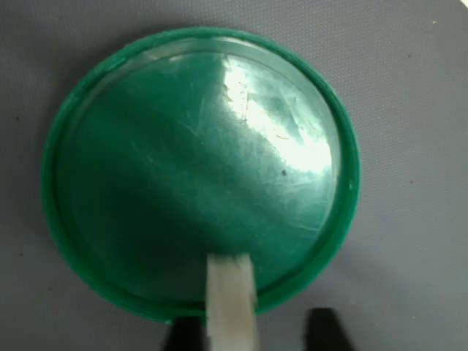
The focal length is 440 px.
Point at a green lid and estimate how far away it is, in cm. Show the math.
Pixel: (147, 182)
Edge pixels: (61, 107), (340, 246)
Size in pixels = sqrt((340 - 61)^2 + (246 - 107)^2) = 312 px
Actual size ≈ 9.0 cm
Distance = focal length * actual size / size in pixels = 440 * 9.0 / 312 = 12.7 cm
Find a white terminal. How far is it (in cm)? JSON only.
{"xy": [231, 297], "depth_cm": 11.8}
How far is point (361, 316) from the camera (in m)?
0.156
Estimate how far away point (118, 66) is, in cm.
11.5
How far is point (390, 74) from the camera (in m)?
0.130
